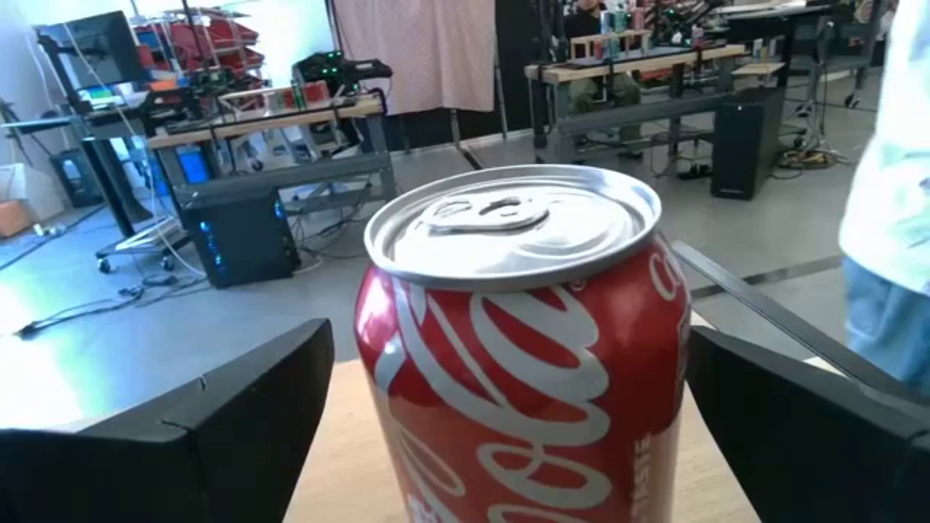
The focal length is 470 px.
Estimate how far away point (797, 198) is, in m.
2.809
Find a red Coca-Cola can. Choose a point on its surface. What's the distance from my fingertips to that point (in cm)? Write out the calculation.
Where the fingertips would meet: at (520, 341), depth ≈ 10.9 cm
Red Coca-Cola can: at (523, 363), depth ≈ 6.7 cm
Ahead = object depth - fingertip depth = 6.7 - 10.9 = -4.2 cm
Right of the fingertips ≈ -0.3 cm
Down from the fingertips ≈ -0.4 cm
Straight-line distance = sqrt(ahead^2 + right^2 + down^2) = sqrt((-4.2)^2 + (-0.3)^2 + (-0.4)^2) = 4.2 cm
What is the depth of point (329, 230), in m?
3.161
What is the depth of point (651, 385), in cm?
7.2
